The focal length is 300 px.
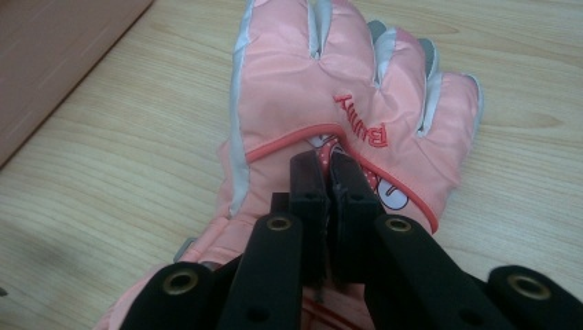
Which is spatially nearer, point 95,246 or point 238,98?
point 238,98

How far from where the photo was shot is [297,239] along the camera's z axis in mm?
66

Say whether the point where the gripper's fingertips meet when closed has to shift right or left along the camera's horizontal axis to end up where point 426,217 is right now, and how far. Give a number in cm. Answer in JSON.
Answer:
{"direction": "right", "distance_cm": 4.4}

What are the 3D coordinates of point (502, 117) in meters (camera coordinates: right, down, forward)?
(0.131, -0.029, 0.184)

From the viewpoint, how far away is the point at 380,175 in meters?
0.117

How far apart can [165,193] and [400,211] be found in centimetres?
13.7

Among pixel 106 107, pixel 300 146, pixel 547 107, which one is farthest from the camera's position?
pixel 106 107

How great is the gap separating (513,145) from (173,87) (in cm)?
22.7

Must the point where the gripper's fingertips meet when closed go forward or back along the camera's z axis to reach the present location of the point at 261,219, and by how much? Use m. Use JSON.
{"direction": "back", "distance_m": 0.039}

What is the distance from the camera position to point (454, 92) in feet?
0.483

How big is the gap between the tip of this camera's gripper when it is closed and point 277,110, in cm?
3.2

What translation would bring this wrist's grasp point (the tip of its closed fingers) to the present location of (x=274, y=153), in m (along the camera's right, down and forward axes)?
(-0.015, -0.011, 0.005)

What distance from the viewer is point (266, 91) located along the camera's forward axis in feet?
0.389

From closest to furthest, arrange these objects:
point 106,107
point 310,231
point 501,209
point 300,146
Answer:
1. point 310,231
2. point 300,146
3. point 501,209
4. point 106,107

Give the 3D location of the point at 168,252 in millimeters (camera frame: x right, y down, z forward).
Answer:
(-68, 49, 166)

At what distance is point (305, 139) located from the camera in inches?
4.63

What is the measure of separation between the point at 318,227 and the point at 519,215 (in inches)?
5.46

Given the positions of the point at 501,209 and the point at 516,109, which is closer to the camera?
the point at 501,209

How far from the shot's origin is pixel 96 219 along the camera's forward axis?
179mm

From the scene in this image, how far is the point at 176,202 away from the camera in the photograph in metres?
0.179

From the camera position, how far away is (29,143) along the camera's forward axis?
0.688 ft

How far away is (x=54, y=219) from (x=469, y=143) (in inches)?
9.37

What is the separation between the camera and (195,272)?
0.191 ft

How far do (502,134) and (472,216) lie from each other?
0.194 ft

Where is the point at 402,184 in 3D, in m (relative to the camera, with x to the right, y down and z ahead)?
(0.043, 0.008, 0.115)

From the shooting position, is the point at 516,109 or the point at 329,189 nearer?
the point at 329,189

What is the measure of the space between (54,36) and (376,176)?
22.9 centimetres
